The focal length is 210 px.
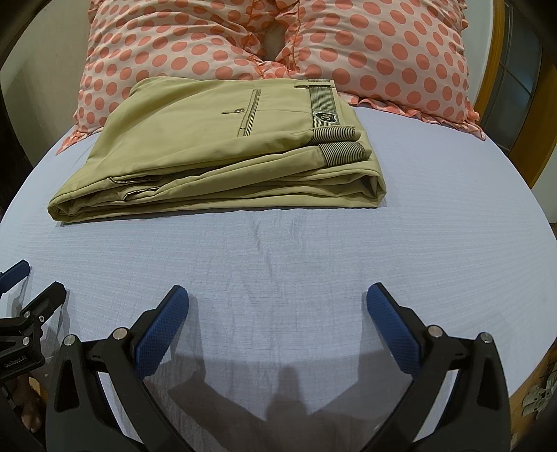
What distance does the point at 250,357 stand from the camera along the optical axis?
93 millimetres

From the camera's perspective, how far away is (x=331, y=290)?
0.115 metres

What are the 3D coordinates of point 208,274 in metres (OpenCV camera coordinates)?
(-0.041, 0.029, 0.121)

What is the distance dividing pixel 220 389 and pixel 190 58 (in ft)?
1.395

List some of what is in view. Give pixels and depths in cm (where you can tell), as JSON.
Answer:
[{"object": "blue sheet", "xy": [435, 243], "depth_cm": 13.1}, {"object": "dotted pillows", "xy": [379, 49]}, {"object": "pants", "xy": [223, 153], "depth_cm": 13.7}]

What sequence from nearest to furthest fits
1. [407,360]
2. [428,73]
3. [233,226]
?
[407,360] → [233,226] → [428,73]

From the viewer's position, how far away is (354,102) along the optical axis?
11.04 inches

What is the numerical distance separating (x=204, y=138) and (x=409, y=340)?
0.659ft

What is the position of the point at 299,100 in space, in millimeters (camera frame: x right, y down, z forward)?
(26, -152, 227)

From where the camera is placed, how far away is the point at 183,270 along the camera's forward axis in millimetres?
122

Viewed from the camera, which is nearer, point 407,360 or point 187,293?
point 407,360

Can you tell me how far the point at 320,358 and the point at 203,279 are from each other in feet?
0.259

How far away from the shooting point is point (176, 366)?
8.7 cm

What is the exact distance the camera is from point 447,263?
121 millimetres

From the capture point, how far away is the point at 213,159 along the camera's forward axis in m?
0.137

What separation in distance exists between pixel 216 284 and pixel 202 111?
0.654 ft

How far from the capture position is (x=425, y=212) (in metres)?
0.150

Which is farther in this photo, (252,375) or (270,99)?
(270,99)
